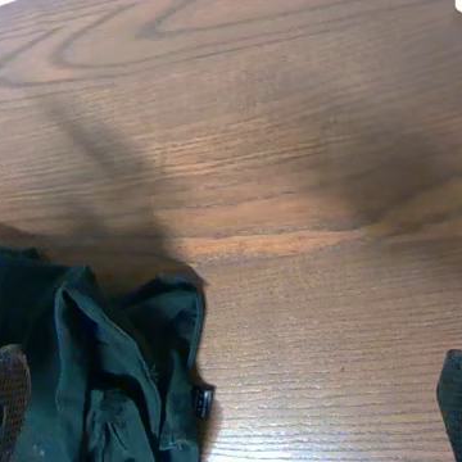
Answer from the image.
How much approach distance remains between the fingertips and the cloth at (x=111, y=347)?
Approximately 5.7 in.
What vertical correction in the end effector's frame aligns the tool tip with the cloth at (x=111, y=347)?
4.4 in down.
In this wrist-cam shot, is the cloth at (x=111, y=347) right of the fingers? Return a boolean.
false
